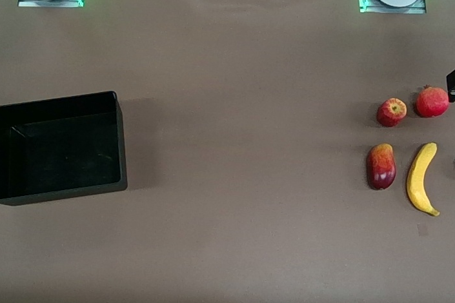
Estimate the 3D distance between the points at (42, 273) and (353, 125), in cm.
87.7
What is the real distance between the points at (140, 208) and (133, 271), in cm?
15.3
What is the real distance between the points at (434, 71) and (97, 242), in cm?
102.2
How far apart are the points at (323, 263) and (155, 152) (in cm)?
50.6
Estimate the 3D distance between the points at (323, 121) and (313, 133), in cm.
4.5
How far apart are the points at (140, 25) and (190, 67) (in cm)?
20.6
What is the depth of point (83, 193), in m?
1.071
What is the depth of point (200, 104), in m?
1.155
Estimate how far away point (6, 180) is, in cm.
107.4
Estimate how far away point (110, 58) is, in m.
1.204
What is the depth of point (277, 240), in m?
1.035
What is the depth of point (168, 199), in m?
1.070
